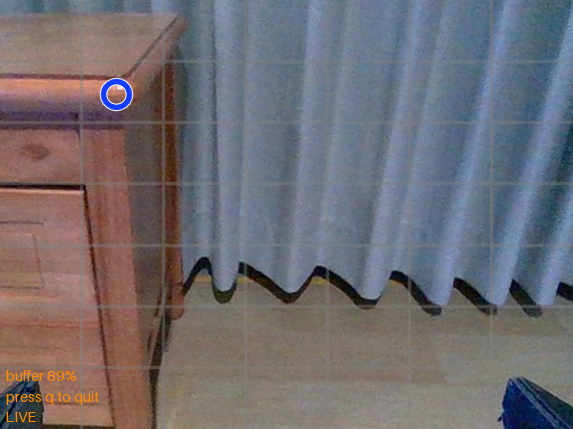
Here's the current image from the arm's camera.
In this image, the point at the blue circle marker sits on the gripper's left.
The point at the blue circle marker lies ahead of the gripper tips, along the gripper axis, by 38 centimeters.
